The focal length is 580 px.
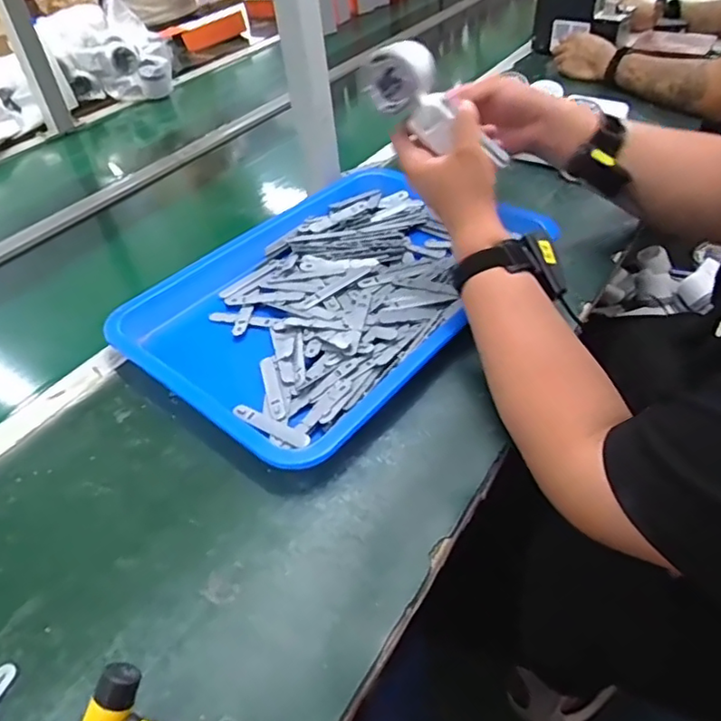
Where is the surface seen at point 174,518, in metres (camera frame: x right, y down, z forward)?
(-0.159, 0.135, 0.498)

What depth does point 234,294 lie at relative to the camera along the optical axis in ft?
2.299

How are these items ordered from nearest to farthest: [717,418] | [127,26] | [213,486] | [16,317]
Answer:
[717,418] < [213,486] < [127,26] < [16,317]

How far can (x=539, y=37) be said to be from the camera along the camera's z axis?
128.9 centimetres

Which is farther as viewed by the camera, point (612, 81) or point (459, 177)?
point (612, 81)

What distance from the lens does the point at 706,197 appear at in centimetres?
70.3

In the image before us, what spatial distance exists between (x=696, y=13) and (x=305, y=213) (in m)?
1.113

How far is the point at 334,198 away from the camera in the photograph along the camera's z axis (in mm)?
829

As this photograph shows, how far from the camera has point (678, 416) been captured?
0.391m

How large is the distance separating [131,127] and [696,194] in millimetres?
1175

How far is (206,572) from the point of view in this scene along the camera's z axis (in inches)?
18.13

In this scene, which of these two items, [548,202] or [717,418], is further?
[548,202]

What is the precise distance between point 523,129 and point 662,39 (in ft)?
2.587

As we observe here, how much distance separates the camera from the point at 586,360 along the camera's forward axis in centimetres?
51.7

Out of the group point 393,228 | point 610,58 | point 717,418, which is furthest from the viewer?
point 610,58

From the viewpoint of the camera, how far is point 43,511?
51.2 cm

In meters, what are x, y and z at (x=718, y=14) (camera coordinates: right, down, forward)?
(0.777, -0.751, 1.260)

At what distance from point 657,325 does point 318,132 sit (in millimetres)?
520

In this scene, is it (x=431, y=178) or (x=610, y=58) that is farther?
(x=610, y=58)

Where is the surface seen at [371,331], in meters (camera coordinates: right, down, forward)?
(0.012, -0.031, 0.611)

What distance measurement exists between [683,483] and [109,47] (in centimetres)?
143.8

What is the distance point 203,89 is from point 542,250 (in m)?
1.717

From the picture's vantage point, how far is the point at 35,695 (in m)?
0.403
